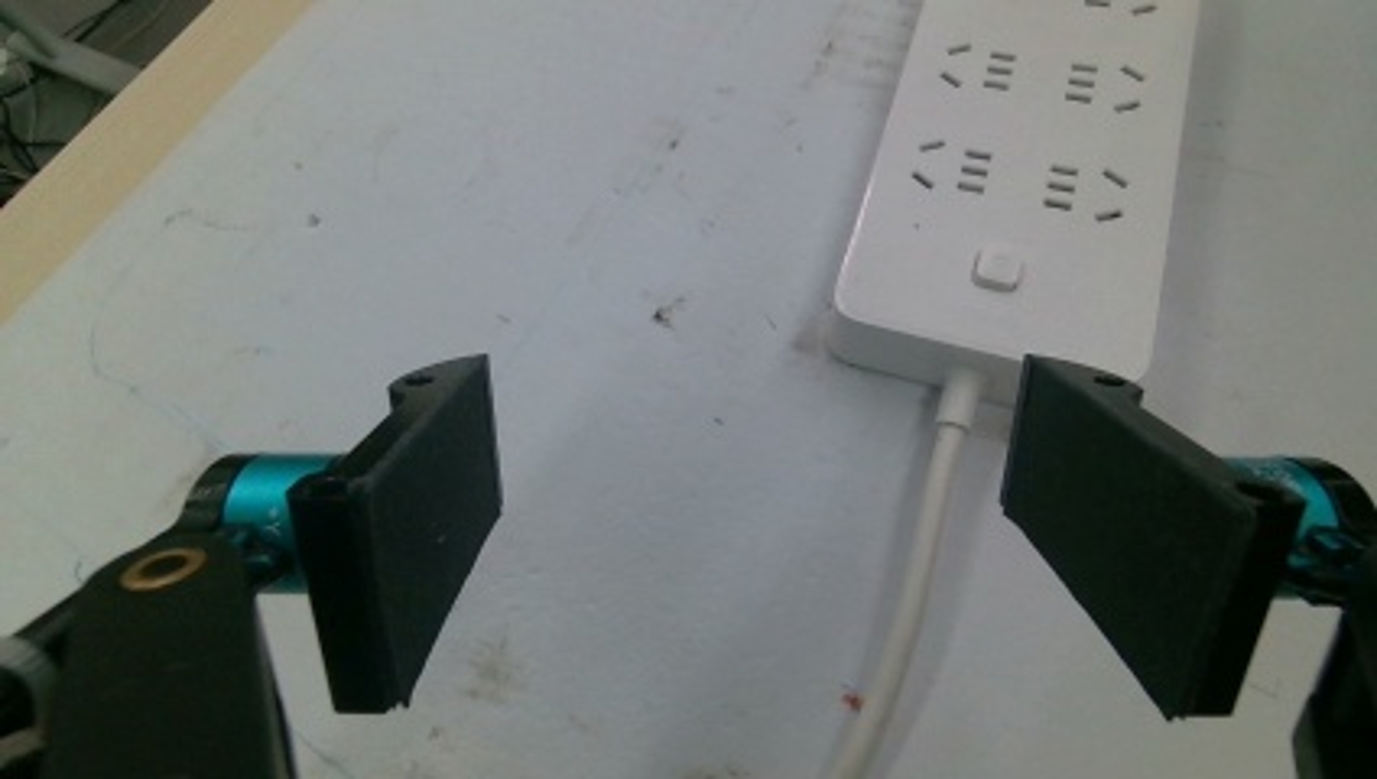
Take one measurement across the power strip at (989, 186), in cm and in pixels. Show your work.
Actual size ~ 8.5 cm
Endpoints: (874, 170), (1170, 211)
Size in the image = sqrt((1170 - 874)**2 + (211 - 170)**2) = 299 px
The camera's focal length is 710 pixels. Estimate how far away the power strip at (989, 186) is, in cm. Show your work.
Distance = focal length * actual size / size in the image = 710 * 8.5 / 299 = 20.2 cm
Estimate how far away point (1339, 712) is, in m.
0.064
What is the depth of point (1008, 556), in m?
0.198
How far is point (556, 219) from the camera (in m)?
0.268
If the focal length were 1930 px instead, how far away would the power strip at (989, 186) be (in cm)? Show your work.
Distance = focal length * actual size / size in the image = 1930 * 8.5 / 299 = 54.9 cm
